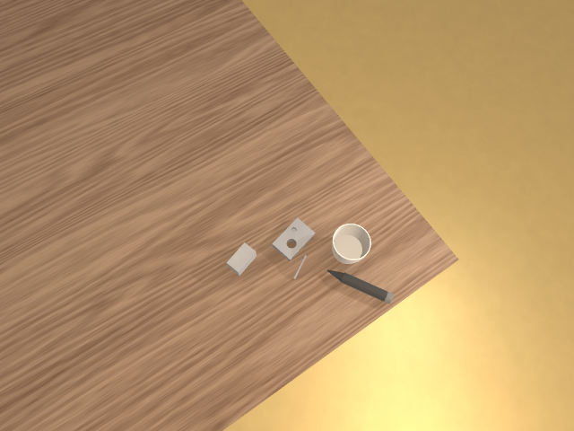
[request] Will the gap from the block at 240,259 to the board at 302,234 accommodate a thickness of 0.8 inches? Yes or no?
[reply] Yes
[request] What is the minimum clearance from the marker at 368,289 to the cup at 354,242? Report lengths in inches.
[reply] Approximately 0.5 inches
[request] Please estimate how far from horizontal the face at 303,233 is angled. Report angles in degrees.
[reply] Approximately 0 deg
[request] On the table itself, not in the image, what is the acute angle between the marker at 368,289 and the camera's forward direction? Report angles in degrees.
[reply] Approximately 70 deg
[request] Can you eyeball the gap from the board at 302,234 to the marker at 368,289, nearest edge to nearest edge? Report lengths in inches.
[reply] Approximately 2.1 inches
